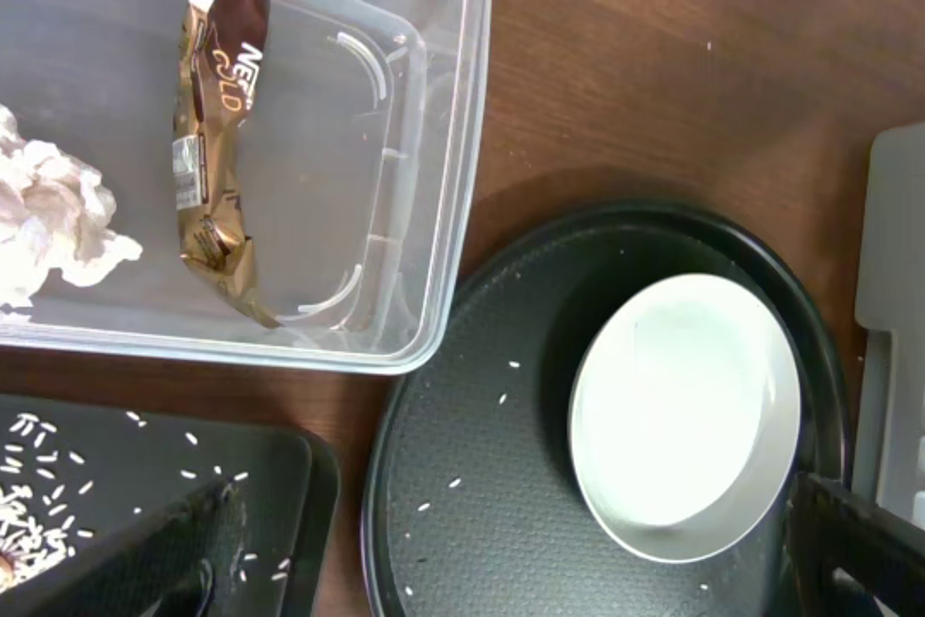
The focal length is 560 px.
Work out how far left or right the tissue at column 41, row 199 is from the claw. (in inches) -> Left: 7 inches.
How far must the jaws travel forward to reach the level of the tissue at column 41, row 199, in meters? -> 0.13 meters.
